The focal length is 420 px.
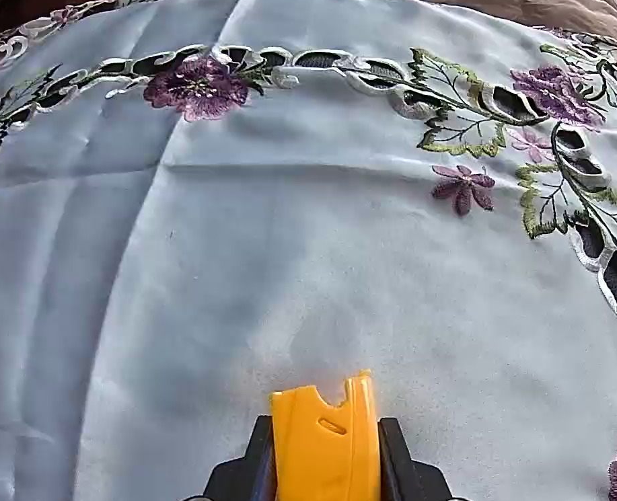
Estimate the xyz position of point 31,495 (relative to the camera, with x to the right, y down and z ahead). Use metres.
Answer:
(-0.095, 0.076, 0.097)

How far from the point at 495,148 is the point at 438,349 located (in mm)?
109

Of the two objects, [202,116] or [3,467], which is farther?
[202,116]

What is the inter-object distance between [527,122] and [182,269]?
18.7 cm

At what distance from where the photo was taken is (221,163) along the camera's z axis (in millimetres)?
173

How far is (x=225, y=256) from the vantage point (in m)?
0.148

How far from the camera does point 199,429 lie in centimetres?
11.4

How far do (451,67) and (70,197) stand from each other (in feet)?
0.698

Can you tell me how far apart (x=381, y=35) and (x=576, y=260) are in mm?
179

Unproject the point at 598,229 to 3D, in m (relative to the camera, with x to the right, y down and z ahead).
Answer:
(0.133, -0.016, 0.158)

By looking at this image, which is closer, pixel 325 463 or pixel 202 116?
pixel 325 463

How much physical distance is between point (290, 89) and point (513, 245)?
131 millimetres

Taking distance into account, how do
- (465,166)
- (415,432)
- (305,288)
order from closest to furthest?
(415,432) < (305,288) < (465,166)

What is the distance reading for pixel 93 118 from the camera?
0.196 meters

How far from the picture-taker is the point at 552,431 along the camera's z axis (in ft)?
0.366

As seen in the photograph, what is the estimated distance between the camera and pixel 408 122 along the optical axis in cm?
18.9

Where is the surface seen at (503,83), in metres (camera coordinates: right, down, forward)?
(0.113, -0.104, 0.213)

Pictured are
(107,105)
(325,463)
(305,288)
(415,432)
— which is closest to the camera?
(325,463)

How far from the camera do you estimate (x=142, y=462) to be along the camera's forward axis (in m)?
0.107

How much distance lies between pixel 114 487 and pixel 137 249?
0.285 ft

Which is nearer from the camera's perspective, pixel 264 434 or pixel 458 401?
pixel 264 434

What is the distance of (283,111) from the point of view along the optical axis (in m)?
0.192

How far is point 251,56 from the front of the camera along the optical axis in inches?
8.68
